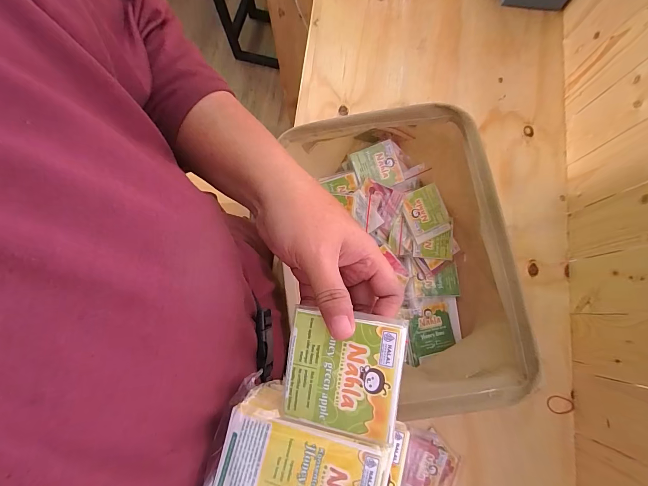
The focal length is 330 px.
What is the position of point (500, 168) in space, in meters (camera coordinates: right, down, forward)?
(0.313, -0.132, 0.574)

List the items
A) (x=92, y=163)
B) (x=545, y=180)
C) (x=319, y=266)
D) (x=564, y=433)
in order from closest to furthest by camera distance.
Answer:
(x=92, y=163)
(x=319, y=266)
(x=564, y=433)
(x=545, y=180)

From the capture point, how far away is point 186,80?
0.242 metres

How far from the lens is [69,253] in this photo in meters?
0.118

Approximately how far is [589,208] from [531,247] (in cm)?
9.8

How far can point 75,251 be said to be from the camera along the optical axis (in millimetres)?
120

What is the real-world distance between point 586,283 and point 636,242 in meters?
0.094

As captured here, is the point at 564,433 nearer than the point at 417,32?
Yes

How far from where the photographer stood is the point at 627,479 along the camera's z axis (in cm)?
40.0

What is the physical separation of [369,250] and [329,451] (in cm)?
12.2

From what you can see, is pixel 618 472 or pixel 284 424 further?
pixel 618 472

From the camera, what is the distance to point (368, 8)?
63.3 centimetres

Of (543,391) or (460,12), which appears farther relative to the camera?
(460,12)

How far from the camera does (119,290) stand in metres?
0.132

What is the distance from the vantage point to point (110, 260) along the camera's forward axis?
128 millimetres

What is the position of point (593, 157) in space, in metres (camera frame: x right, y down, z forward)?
(0.426, -0.135, 0.514)

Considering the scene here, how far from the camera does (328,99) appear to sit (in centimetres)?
60.6

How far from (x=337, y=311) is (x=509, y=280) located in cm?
26.5

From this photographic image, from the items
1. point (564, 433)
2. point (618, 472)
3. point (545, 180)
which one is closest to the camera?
point (618, 472)

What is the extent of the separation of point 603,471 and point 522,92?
0.604 m

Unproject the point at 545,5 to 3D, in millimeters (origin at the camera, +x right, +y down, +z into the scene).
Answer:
(420, -451, 617)

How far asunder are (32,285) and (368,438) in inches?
7.06

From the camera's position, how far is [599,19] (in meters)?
0.530
